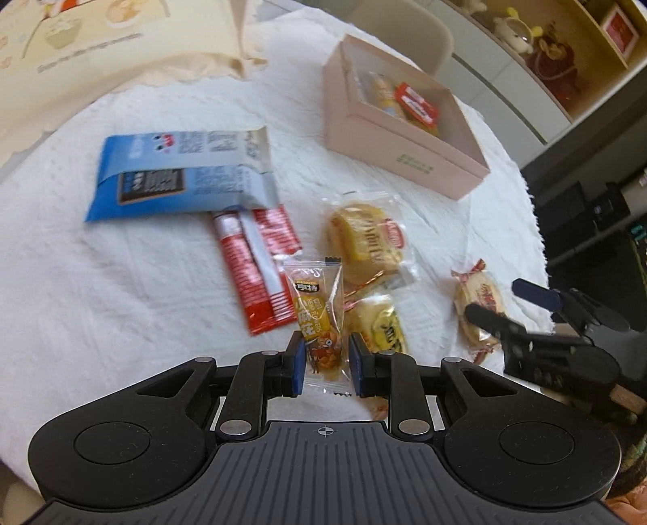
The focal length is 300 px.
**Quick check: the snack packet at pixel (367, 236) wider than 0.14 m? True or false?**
false

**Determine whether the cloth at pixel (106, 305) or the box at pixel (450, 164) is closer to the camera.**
the cloth

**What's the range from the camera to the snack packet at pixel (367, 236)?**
approx. 0.230 m

